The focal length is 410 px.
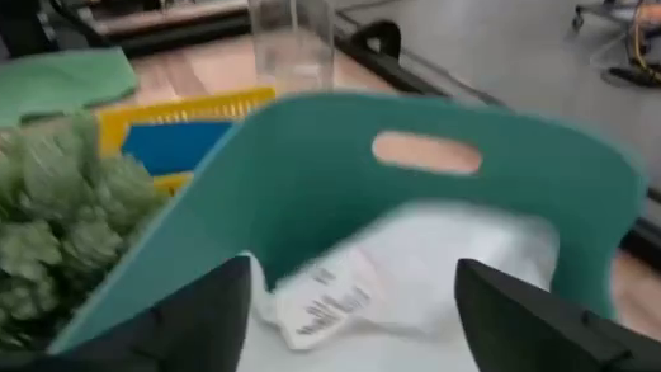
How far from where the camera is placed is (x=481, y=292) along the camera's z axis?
0.298 feet

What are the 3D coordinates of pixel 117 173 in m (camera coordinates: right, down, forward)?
(-0.088, -0.005, 0.167)

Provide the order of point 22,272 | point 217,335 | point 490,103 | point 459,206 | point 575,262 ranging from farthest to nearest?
point 490,103 → point 459,206 → point 575,262 → point 22,272 → point 217,335

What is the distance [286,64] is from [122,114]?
0.152 meters

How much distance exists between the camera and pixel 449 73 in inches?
99.16

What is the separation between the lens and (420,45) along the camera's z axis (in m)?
2.828

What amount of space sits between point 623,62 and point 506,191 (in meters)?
3.002

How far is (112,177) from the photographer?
0.165 meters

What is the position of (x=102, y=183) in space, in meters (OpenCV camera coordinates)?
(-0.093, -0.001, 0.164)

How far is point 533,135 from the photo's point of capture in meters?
0.209

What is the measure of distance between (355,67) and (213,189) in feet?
1.264

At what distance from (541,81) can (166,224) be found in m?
2.703

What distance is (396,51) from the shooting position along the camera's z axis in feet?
1.898

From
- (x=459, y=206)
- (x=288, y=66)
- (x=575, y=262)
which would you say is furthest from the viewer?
(x=288, y=66)

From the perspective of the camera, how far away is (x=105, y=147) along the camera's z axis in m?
0.326

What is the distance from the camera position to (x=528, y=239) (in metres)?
0.205

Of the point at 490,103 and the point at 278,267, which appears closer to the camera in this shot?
the point at 278,267

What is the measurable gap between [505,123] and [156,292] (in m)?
0.181

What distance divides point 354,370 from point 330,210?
0.370 feet

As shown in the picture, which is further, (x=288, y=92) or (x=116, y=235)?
(x=288, y=92)

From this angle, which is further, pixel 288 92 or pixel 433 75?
pixel 433 75

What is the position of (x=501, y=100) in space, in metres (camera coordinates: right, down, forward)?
(0.918, -0.454, 2.270)

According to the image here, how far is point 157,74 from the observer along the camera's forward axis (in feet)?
1.725
